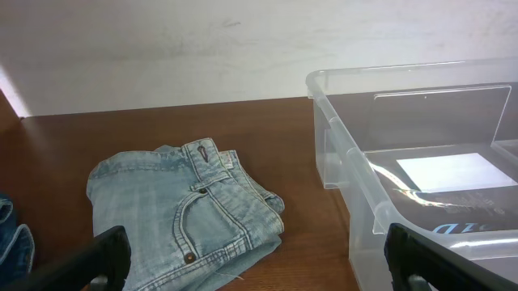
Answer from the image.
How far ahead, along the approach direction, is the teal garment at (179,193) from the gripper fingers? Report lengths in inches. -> about 7.4 inches
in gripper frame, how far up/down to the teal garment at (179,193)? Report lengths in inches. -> down: 4.6 inches
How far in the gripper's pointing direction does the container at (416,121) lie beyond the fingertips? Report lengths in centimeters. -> about 28.7 centimeters
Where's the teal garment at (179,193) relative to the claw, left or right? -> left
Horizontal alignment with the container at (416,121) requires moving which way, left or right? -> right
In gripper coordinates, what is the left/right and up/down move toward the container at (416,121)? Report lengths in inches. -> right: 9.0 inches, down: 2.5 inches
